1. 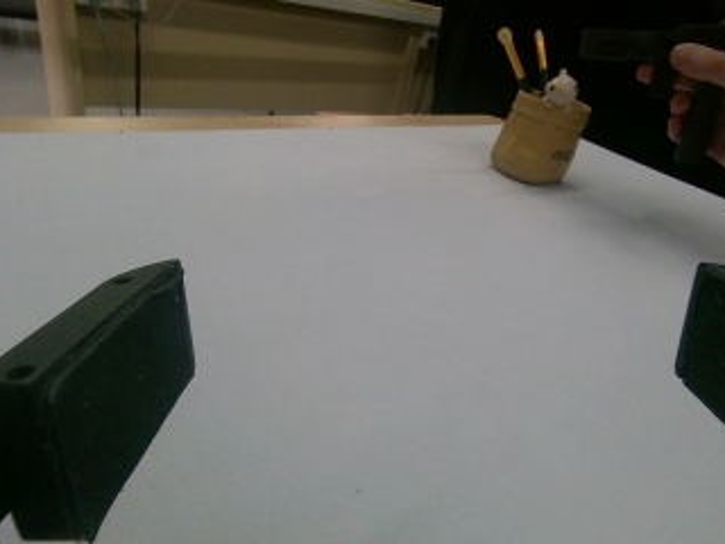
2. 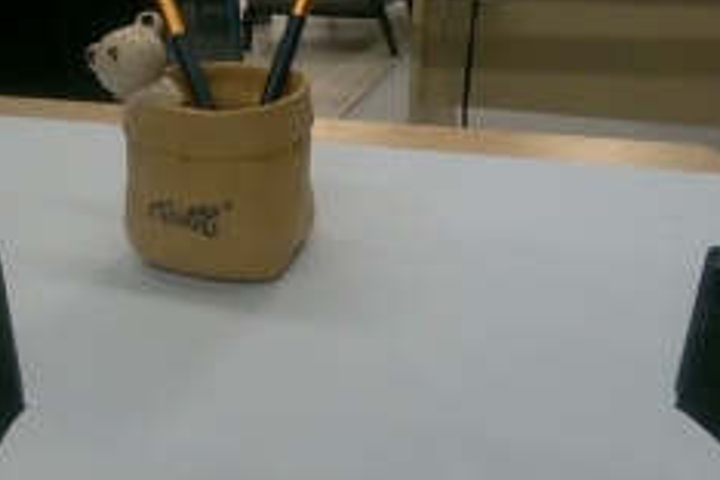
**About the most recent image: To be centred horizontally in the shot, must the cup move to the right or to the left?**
right

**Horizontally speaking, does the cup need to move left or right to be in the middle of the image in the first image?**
left

